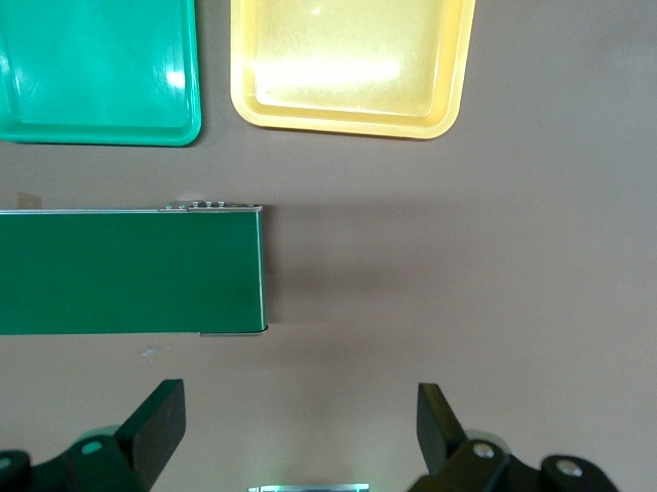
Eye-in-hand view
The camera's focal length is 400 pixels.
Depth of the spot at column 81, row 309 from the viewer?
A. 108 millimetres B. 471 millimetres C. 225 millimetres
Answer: B. 471 millimetres
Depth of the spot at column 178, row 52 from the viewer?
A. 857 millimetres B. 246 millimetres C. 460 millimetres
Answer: C. 460 millimetres
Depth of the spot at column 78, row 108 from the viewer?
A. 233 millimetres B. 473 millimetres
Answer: B. 473 millimetres
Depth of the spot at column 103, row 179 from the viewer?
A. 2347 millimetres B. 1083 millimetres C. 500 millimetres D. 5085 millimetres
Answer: C. 500 millimetres
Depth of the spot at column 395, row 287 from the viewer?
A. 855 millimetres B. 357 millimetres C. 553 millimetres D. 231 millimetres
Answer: C. 553 millimetres
